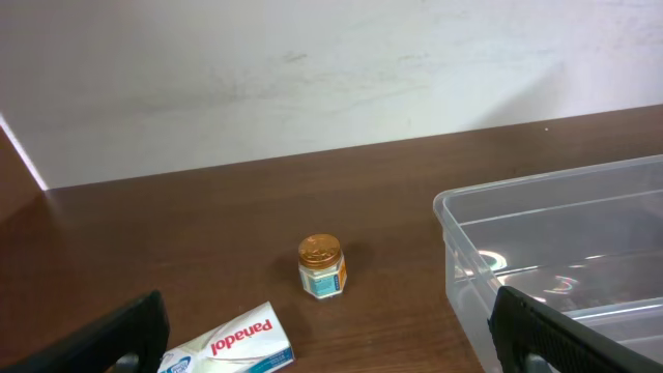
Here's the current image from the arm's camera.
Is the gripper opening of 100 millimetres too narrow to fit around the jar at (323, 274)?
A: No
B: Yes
A
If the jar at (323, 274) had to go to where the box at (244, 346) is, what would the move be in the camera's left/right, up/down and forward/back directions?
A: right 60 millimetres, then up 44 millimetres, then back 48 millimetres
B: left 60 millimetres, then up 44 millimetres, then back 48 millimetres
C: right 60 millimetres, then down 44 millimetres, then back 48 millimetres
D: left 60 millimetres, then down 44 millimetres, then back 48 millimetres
D
